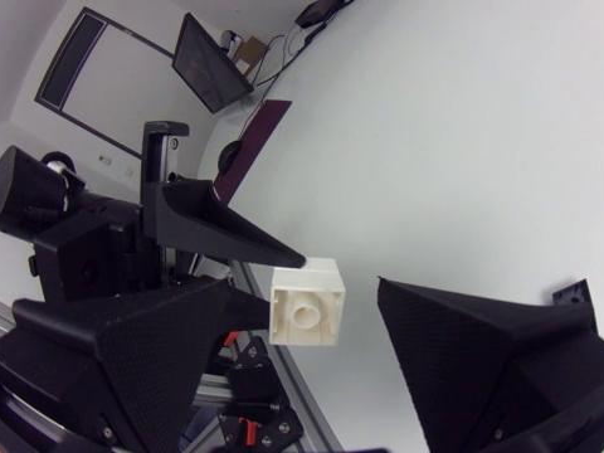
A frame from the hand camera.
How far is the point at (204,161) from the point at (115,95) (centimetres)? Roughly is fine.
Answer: 173 centimetres
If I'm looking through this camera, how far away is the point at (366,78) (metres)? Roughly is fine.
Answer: 0.49 metres
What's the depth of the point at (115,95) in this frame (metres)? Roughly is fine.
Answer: 2.04 metres
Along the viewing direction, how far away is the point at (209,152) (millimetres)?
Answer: 1296 millimetres
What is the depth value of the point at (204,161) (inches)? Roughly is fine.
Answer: 51 inches
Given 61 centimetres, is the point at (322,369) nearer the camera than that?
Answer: Yes
